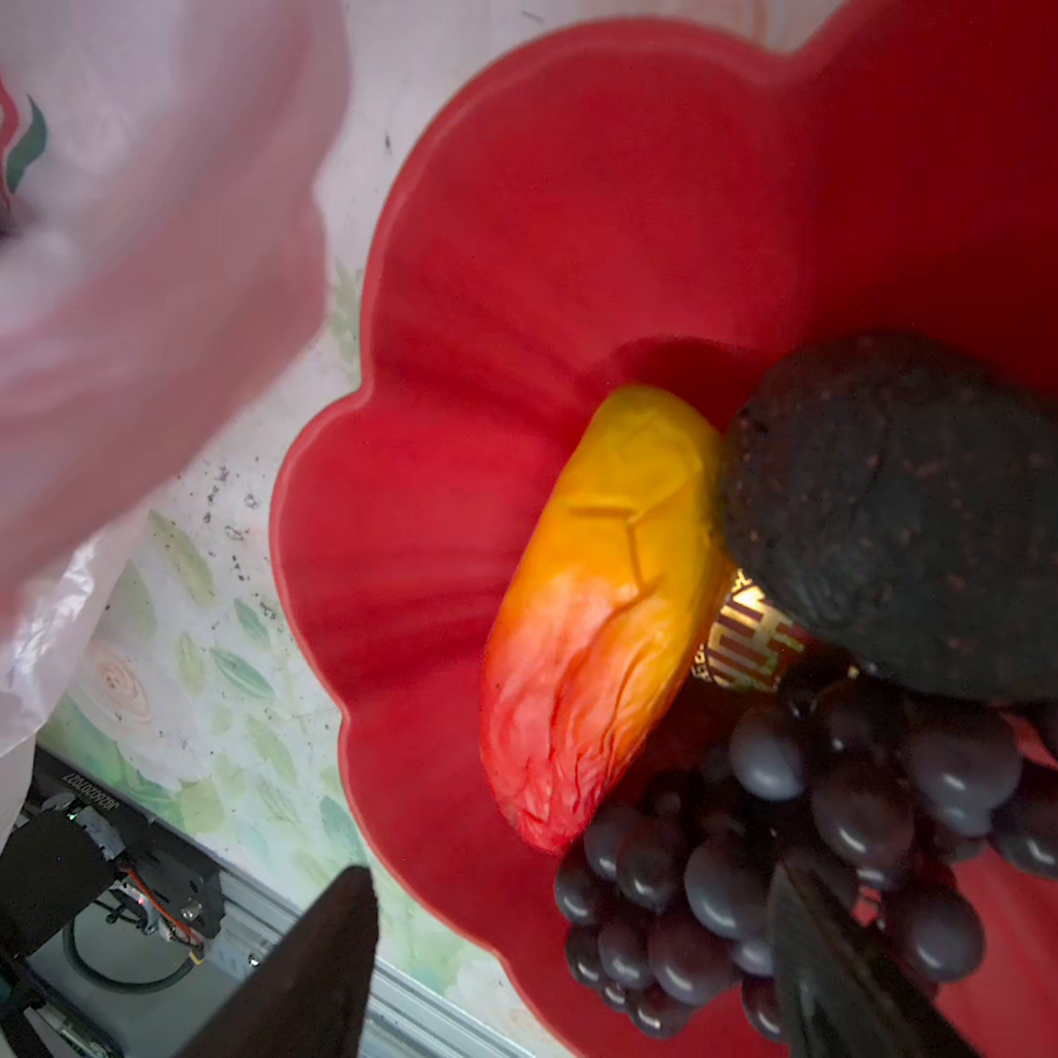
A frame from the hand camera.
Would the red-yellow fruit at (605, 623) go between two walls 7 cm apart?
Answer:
Yes
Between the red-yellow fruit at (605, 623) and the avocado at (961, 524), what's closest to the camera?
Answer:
Looks like the avocado.
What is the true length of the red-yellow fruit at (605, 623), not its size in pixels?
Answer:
My estimate is 11.4 cm.
